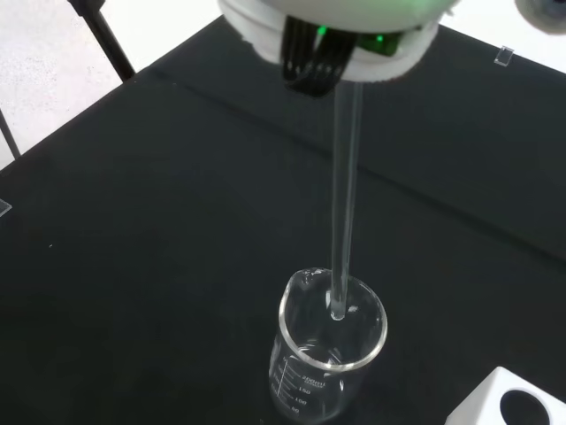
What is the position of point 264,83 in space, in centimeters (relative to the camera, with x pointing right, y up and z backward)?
(-2.4, 15.3, -63.8)

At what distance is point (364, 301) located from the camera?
35.2cm

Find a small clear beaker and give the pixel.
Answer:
(329,357)

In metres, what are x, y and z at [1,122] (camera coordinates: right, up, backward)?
(-0.658, 0.210, -1.263)

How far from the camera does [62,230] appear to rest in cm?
46.6

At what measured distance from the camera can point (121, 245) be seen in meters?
0.46

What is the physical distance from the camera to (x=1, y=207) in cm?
47.4

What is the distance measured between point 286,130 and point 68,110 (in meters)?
1.11

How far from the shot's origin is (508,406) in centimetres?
32.5

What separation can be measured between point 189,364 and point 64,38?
5.202 ft

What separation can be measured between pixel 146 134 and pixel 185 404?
287mm

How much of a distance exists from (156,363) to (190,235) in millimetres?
121

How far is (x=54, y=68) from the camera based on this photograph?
1.61m

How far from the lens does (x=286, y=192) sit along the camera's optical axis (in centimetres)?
52.9

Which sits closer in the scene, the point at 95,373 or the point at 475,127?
the point at 95,373

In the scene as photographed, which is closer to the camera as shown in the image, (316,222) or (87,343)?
(87,343)

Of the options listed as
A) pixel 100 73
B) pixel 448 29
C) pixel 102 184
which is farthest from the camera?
pixel 100 73

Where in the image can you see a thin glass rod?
(345, 204)

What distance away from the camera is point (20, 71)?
1583mm
